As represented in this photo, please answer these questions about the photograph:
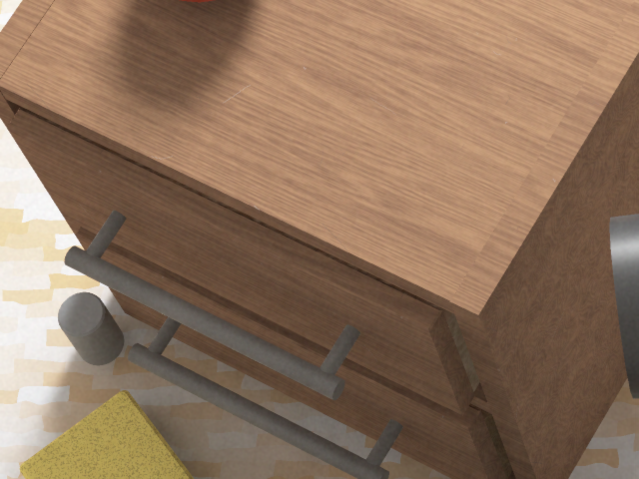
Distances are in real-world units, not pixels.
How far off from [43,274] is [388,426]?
0.264m

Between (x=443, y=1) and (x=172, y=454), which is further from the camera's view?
(x=172, y=454)

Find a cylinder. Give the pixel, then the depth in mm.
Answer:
(91, 328), 1492 mm

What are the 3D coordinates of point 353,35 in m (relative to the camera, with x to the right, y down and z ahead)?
(0.016, -0.097, 1.287)

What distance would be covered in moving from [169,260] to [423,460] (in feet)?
0.597

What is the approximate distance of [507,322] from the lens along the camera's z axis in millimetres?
1251

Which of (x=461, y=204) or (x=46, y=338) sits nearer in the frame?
(x=461, y=204)

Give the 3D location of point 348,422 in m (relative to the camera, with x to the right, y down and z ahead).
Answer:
(0.016, 0.098, 1.458)

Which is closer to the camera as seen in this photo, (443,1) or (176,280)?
(443,1)

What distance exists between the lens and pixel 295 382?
144.7 cm

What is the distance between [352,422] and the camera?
1.453 m

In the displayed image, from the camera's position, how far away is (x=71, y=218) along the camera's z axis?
1.406m

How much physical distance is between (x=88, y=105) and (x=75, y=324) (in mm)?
227

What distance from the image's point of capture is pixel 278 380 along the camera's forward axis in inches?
57.63

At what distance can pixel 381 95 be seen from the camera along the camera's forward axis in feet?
4.167

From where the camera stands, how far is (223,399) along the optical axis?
142.4 centimetres

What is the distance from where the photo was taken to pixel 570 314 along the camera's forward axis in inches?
52.33

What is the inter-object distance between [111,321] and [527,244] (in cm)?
35.1
